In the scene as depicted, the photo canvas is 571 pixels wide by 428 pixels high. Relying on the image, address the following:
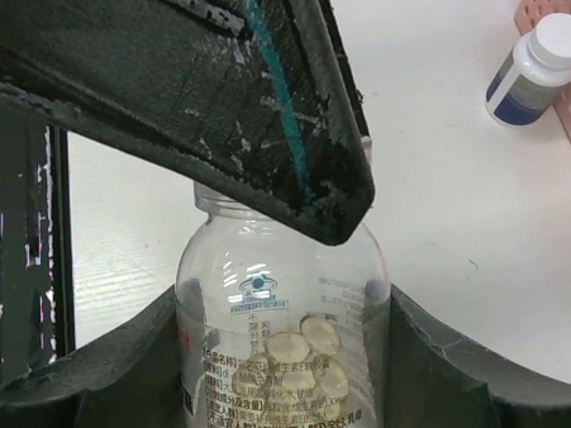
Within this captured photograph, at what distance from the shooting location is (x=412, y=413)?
0.319 feet

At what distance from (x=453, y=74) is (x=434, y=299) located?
204mm

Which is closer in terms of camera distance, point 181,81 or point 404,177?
point 181,81

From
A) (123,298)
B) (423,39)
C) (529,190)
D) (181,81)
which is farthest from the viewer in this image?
(423,39)

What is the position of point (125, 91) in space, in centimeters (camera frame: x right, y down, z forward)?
(-2.3, -1.8, 7.3)

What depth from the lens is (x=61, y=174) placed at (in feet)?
1.34

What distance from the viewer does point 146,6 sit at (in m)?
0.07

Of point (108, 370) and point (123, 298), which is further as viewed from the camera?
point (123, 298)

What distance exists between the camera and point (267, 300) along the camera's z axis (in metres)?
0.10

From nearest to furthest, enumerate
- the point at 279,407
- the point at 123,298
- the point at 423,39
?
1. the point at 279,407
2. the point at 123,298
3. the point at 423,39

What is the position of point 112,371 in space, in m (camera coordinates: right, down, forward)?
(-0.028, 0.026, 0.080)

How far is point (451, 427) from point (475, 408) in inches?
0.47

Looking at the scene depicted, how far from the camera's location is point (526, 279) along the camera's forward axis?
37.2cm

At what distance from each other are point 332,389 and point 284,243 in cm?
3.2

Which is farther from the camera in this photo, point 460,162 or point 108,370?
point 460,162

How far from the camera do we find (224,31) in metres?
0.07

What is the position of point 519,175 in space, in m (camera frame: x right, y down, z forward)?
(0.192, -0.032, 0.403)

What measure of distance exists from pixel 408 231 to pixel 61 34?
343mm

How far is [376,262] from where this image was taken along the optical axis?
0.11 meters

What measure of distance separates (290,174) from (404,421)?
0.204 ft

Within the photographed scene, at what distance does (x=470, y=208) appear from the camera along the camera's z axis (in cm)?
39.3

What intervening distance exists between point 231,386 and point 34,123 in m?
0.40

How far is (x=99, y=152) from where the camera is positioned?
41.5 centimetres
